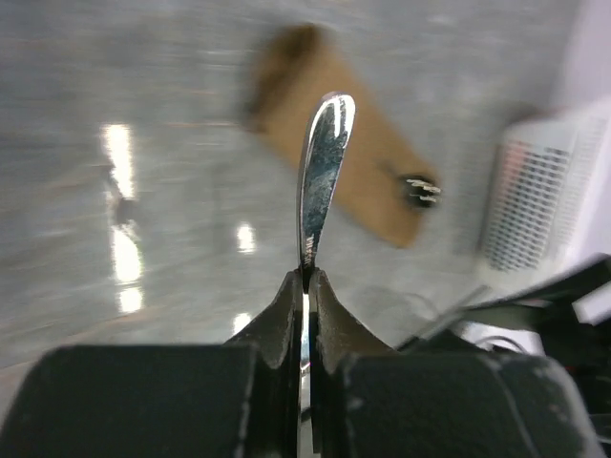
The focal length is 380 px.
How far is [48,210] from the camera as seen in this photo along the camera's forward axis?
6.96 inches

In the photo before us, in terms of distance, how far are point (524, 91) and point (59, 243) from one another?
0.624 m

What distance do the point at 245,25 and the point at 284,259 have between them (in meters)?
0.169

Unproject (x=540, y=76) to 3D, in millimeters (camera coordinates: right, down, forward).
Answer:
(367, -246, 591)

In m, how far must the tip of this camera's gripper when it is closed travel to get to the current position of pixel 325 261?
0.198

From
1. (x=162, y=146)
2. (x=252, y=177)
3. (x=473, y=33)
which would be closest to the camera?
(x=162, y=146)

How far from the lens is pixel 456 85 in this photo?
409mm

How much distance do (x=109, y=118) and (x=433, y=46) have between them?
11.91 inches

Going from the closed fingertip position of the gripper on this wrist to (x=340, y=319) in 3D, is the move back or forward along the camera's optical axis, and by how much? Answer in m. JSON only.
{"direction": "back", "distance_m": 0.054}

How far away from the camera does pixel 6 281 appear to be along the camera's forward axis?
0.174 m

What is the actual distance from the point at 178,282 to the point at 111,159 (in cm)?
8.9

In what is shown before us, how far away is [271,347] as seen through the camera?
75 mm

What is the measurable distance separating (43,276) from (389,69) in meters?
0.291

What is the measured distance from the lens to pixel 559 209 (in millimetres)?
511

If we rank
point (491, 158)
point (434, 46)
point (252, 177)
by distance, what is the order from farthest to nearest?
1. point (491, 158)
2. point (434, 46)
3. point (252, 177)

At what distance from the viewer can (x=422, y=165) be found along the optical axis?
0.373 meters

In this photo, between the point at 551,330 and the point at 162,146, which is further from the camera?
the point at 551,330

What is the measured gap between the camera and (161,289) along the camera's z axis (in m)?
0.234

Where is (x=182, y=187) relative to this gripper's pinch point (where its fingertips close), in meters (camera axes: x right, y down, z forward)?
(-0.074, -0.044, 0.073)

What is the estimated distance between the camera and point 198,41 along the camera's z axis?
0.200 metres

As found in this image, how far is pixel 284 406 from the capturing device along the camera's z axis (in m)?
0.052

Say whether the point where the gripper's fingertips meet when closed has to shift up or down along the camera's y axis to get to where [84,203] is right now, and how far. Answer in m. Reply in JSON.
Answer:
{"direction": "up", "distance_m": 0.032}

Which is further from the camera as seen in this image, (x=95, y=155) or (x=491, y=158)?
(x=491, y=158)

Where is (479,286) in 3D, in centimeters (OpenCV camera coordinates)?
(33.2, 11.0, 73.3)

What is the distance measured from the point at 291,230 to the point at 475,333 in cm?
52.0

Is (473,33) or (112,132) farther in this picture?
(473,33)

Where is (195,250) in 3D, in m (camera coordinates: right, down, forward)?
(-0.075, 0.013, 0.242)
